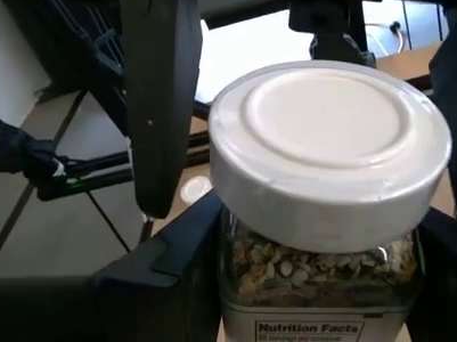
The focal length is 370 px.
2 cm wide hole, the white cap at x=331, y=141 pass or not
no
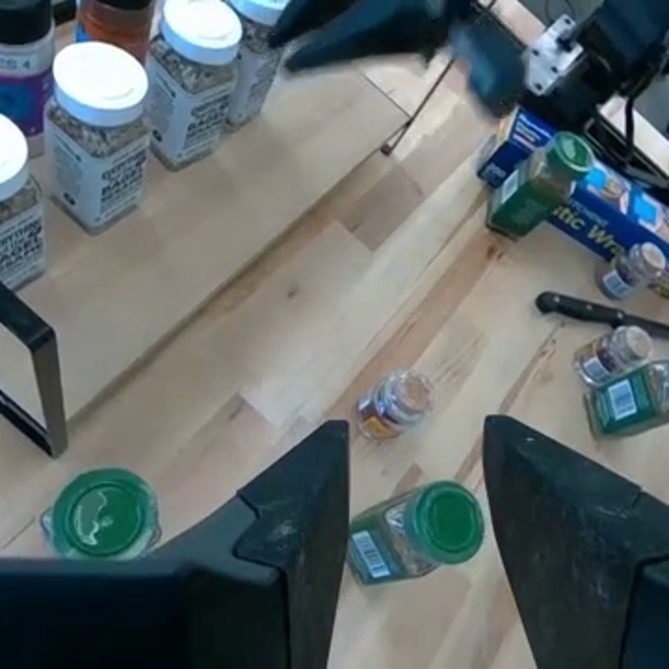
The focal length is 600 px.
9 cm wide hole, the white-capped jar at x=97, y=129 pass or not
yes
